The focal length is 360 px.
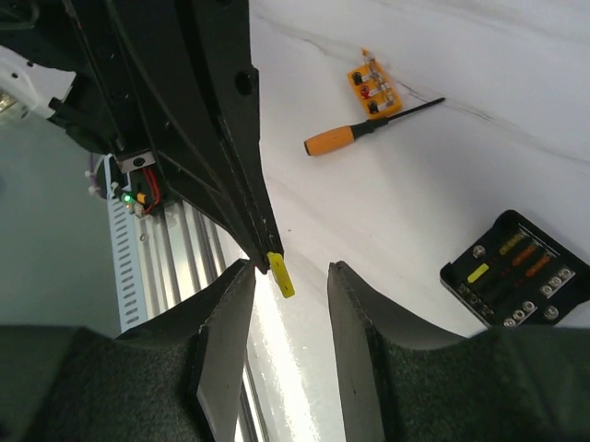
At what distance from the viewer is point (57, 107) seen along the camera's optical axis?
0.37 meters

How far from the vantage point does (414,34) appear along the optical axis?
43.0 centimetres

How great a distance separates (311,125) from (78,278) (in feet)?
1.25

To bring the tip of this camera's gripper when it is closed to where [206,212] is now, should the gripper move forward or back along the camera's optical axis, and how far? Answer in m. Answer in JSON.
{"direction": "forward", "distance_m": 0.031}

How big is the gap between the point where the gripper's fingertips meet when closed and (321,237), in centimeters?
24.1

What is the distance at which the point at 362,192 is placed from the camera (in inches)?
15.24

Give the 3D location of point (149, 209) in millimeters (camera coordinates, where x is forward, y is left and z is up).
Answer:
(475, 194, 18)

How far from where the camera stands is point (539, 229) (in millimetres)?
287

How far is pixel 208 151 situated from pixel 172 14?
0.05 meters

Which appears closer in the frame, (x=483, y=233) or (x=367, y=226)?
(x=483, y=233)

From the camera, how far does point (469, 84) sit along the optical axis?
0.38 m

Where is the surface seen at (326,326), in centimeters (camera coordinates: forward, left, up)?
(35.5, -2.9, -10.1)

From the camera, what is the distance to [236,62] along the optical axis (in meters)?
0.14

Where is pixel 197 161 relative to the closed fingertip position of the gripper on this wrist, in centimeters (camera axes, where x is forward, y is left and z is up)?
(0.6, 3.7, 4.4)

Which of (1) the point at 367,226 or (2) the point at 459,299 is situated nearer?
(2) the point at 459,299

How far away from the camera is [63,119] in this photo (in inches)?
14.99

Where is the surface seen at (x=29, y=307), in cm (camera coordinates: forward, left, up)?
(51.5, 38.5, -12.1)

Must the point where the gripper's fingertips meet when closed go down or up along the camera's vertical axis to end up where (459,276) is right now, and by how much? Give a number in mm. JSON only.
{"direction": "down", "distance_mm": 27}

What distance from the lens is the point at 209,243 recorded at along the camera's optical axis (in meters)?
0.44

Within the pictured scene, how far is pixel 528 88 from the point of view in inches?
14.14

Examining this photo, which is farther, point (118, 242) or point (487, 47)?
point (118, 242)

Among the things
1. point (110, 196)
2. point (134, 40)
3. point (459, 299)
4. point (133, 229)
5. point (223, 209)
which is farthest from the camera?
point (110, 196)

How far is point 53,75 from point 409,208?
385 millimetres

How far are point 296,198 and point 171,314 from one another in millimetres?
333

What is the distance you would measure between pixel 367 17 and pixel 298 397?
0.46 m

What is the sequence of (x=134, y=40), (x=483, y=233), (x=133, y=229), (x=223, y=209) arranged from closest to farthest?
(x=134, y=40), (x=223, y=209), (x=483, y=233), (x=133, y=229)

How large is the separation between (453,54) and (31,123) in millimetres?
731
